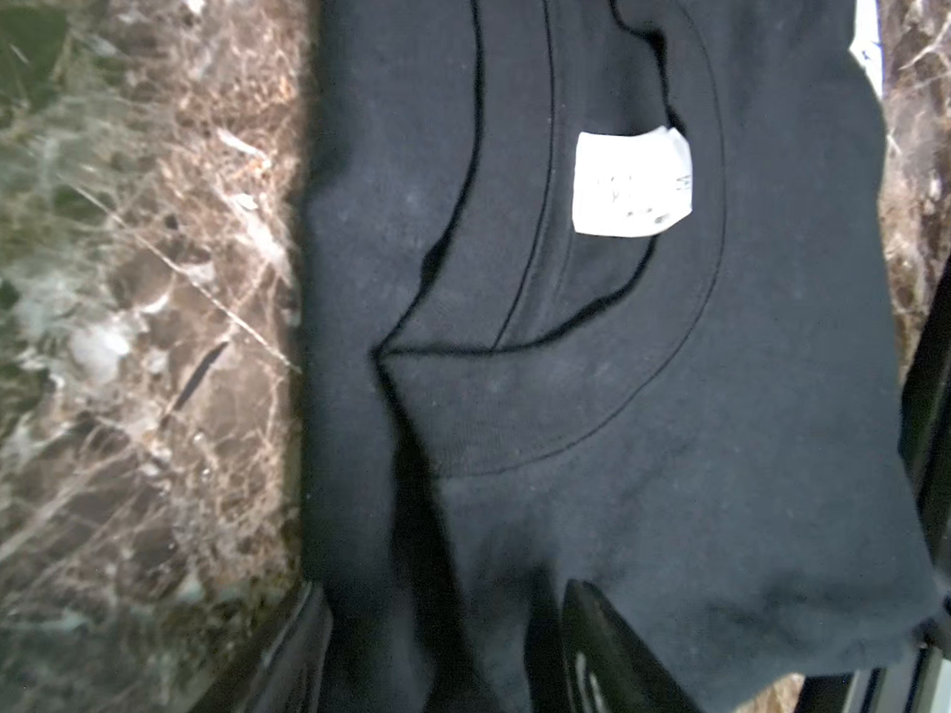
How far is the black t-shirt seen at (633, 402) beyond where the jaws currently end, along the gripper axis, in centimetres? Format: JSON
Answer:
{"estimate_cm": 3.2}
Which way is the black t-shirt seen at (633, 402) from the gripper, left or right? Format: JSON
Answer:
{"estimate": "right"}
